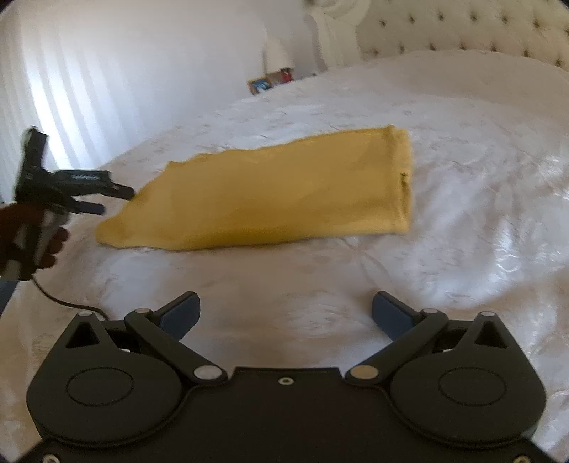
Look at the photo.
(1) Roughly how far is pixel x=72, y=333 from pixel x=475, y=182 in the actual scene? Report lengths in inches. Roughly is fine.
Solution: roughly 11 inches
(2) If I'm looking through this camera, how far away is pixel x=475, y=182? Report lengths in inches. Roughly is fine.
Solution: 8 inches from the camera.
(3) distance camera pixel x=72, y=333
Report lengths in inches. Roughly is fine.
Solution: It's 2 inches away.
(4) Is the camera more than 10 inches away from pixel x=507, y=204? Answer yes or no.
Solution: no
(5) Work out how far pixel x=206, y=14 is from the camera's viewpoint. Report lengths in inches. Roughly is fine.
Solution: The depth is 46 inches.
